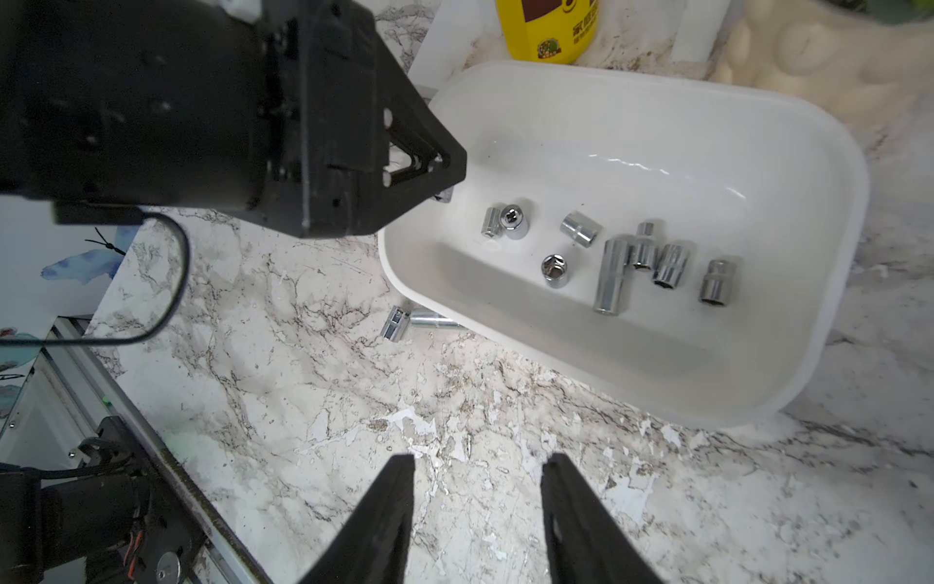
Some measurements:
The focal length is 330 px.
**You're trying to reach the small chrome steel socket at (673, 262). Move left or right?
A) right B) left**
A) right

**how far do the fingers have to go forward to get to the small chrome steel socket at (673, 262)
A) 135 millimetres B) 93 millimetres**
A) 135 millimetres

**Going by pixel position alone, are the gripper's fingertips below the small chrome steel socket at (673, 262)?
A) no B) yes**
B) yes

